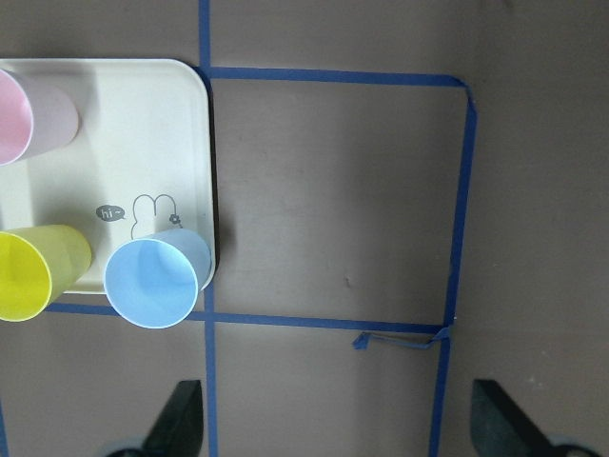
Q1. Camera distance of the surface at [49, 156]?
A1. About 0.419 m

Q2. What distance is there between the surface at [49, 156] and the surface at [414, 375]?
A2. About 0.419 m

Q3. Can you tell how far the surface at [499, 71] is from the camera?
A3. About 0.383 m

Q4. What's the depth to the surface at [20, 43]?
A4. About 0.397 m

Q5. Work out how far the surface at [1, 170] is from the camera's viewpoint.
A5. About 0.423 m

Q6. Which of the surface at [475, 94] and the surface at [414, 375] is at the greater distance from the camera?
A6. The surface at [414, 375]

Q7. Find the real distance, not the image one, between the surface at [499, 71] and the surface at [1, 170].
A7. About 0.470 m

Q8. I want to know how far the surface at [472, 288] is from the camera.
A8. About 0.430 m

